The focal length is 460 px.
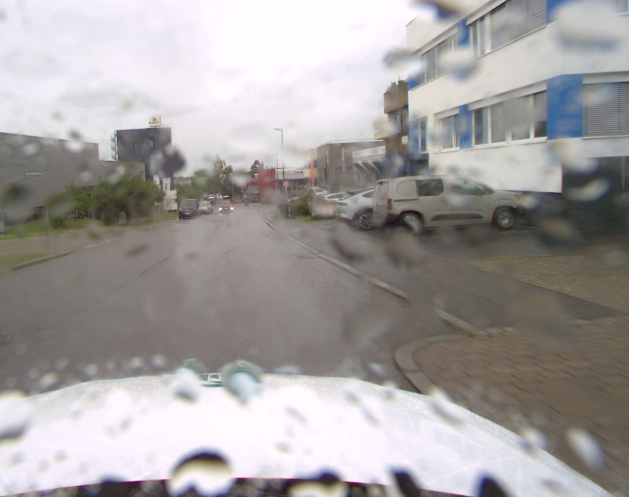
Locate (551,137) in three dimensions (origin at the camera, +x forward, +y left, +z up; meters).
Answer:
(14.44, -6.42, 3.18)

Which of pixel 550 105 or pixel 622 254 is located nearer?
pixel 622 254

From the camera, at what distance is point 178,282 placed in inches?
329

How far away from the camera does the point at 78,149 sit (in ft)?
152

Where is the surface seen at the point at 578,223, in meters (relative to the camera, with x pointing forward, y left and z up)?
(13.89, -6.68, 0.74)

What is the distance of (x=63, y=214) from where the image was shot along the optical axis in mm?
24358

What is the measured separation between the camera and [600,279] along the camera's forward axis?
26.8ft

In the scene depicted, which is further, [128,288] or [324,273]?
[324,273]

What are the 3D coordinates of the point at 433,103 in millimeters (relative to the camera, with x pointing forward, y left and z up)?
(21386, -5041, 6402)

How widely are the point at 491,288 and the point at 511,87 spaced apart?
10.9m

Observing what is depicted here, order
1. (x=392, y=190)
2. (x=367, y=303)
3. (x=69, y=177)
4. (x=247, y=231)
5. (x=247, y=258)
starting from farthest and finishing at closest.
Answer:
(x=69, y=177) → (x=247, y=231) → (x=392, y=190) → (x=247, y=258) → (x=367, y=303)

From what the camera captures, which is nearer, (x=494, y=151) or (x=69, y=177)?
(x=494, y=151)

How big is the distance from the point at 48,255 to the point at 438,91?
17139 millimetres

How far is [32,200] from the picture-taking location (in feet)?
126

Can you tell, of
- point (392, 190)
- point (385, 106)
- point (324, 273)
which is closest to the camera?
point (324, 273)

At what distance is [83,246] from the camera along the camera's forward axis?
49.2 ft

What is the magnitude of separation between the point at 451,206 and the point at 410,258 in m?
4.99

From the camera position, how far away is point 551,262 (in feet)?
31.3

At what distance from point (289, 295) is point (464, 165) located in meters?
14.0

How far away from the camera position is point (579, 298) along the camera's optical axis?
6790 mm

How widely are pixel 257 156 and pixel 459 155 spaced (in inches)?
966

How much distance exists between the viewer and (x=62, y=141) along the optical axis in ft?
141

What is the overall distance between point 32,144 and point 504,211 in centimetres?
4001
